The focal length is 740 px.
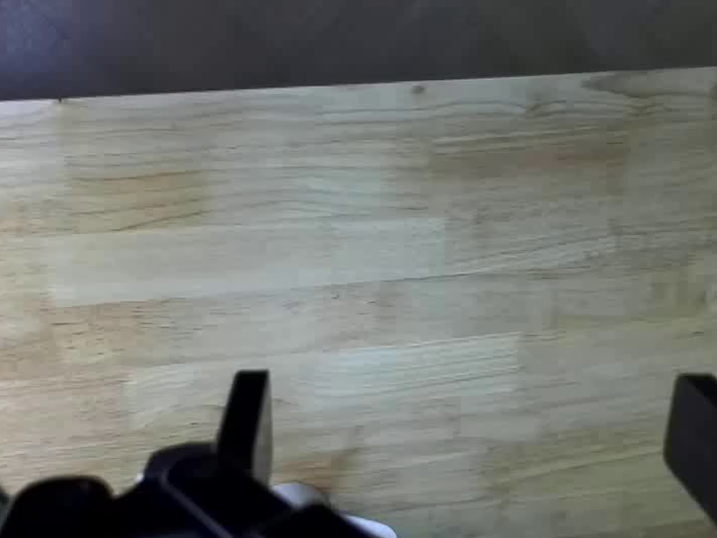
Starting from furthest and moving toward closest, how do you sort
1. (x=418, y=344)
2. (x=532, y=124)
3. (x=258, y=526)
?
(x=418, y=344)
(x=532, y=124)
(x=258, y=526)

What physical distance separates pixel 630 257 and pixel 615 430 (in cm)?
15.1

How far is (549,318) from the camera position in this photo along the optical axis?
0.579 m

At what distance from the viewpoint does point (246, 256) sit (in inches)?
20.46

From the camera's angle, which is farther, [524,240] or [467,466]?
[467,466]

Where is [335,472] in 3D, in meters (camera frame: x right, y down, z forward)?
(-0.018, 0.163, 0.587)

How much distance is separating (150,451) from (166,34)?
925 mm

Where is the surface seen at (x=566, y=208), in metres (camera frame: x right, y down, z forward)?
(0.152, -0.044, 0.553)

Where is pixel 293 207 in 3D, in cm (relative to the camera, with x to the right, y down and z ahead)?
(-4.5, -4.2, 51.6)

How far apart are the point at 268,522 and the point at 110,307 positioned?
0.448 m

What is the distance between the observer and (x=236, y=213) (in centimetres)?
50.9

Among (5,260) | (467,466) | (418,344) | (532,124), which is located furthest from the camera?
(467,466)

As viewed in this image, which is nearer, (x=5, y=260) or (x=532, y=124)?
(x=5, y=260)

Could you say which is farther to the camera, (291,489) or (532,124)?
(291,489)

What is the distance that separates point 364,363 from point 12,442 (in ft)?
0.868

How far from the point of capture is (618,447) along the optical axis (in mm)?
629

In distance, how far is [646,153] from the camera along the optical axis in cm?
55.2

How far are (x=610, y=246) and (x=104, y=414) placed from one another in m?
0.397

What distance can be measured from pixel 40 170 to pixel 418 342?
292mm

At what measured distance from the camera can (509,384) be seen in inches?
23.24

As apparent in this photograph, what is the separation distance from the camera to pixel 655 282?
1.920 feet

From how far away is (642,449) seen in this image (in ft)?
2.081

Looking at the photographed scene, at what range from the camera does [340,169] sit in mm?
514
